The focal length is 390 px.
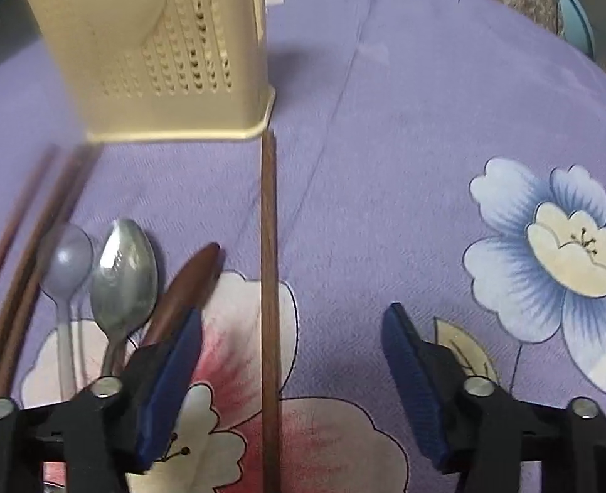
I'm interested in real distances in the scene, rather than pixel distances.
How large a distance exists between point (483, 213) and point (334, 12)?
28.4cm

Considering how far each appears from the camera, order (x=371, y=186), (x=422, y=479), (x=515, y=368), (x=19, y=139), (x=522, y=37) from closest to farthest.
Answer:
(x=422, y=479), (x=515, y=368), (x=371, y=186), (x=19, y=139), (x=522, y=37)

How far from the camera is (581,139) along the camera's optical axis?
0.22 metres

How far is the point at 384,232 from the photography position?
0.604ft

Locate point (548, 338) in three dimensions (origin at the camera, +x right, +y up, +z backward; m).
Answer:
(0.110, -0.043, -0.144)

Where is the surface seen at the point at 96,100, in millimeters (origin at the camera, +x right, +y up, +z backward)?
(-134, 92, -211)

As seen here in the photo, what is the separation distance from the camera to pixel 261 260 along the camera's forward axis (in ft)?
0.58

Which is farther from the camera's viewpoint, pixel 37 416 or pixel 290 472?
pixel 290 472

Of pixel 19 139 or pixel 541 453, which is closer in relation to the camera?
pixel 541 453

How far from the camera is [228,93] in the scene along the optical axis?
204 millimetres

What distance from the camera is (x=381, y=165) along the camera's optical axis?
211mm

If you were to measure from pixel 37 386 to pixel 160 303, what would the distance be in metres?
0.07

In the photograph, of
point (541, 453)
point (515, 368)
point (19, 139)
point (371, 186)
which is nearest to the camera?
point (541, 453)

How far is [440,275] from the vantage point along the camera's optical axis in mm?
168

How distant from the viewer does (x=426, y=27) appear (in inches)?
12.71

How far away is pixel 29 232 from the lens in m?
0.19

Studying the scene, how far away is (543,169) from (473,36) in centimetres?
19.3

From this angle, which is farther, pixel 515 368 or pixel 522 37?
pixel 522 37

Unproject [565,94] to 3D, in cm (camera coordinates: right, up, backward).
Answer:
(22.5, 12.2, -25.3)

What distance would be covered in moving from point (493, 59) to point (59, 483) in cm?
41.1

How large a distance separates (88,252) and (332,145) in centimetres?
14.9

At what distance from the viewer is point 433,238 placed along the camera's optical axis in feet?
0.59

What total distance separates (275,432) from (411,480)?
53mm
